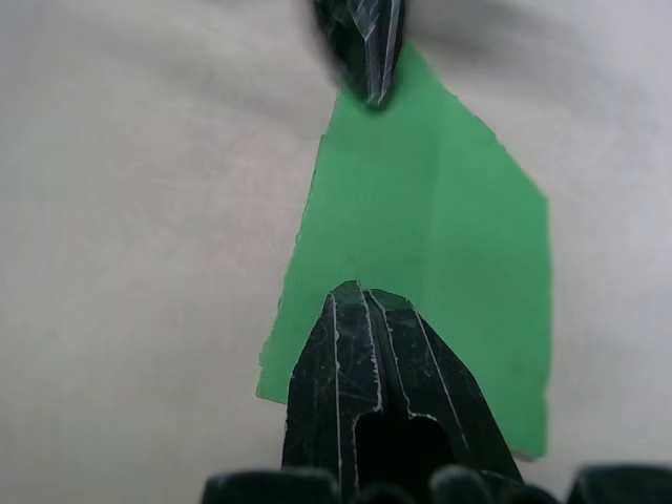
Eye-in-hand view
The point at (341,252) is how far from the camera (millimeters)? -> 106
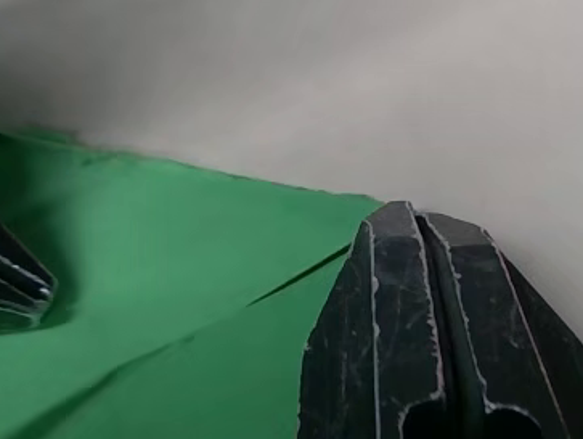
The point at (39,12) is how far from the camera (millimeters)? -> 148
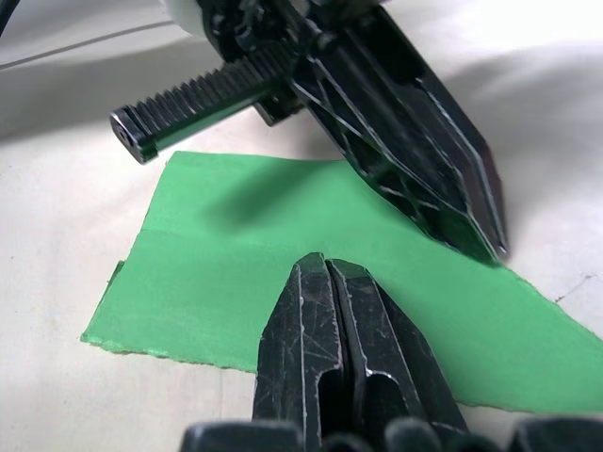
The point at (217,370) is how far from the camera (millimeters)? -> 93
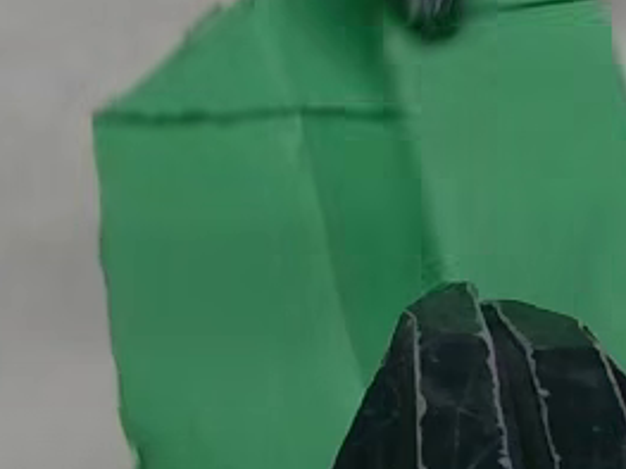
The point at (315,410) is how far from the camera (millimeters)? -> 130
